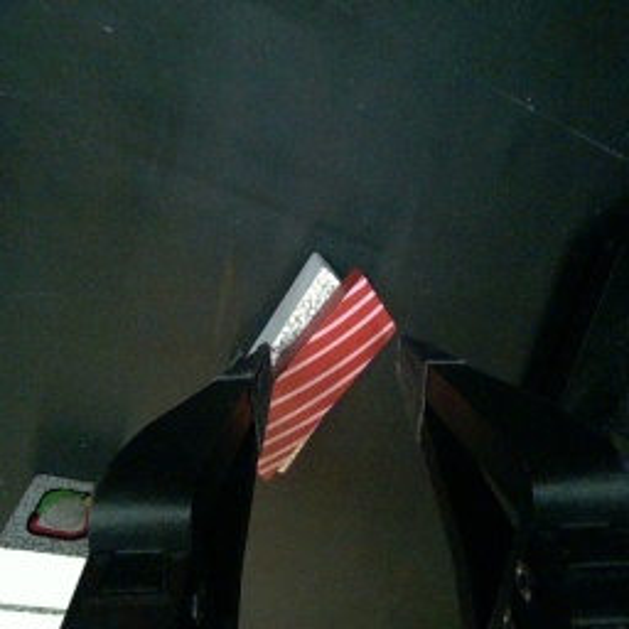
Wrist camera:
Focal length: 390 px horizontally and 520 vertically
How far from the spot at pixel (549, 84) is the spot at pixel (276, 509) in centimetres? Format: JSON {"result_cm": 19.8}
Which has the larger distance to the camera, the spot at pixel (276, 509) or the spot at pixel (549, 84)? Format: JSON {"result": "spot at pixel (276, 509)"}
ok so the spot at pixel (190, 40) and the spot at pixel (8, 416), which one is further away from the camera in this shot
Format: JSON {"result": "spot at pixel (8, 416)"}
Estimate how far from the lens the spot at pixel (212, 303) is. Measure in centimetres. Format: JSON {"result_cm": 16.9}
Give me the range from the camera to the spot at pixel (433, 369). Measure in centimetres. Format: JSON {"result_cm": 11.4}
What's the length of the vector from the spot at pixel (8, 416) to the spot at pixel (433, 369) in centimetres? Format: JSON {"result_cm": 17.8}
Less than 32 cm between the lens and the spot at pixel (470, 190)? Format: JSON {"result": true}
